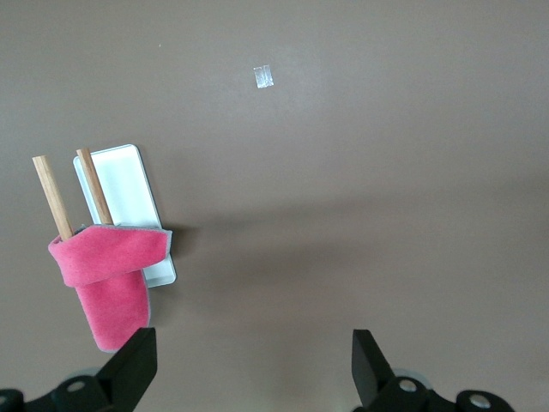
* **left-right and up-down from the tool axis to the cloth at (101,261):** Left: 9 inches, then down: 1 inch.
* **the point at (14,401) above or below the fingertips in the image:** Below.
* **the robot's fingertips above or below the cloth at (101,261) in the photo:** Below.
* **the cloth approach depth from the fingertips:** 10 inches.
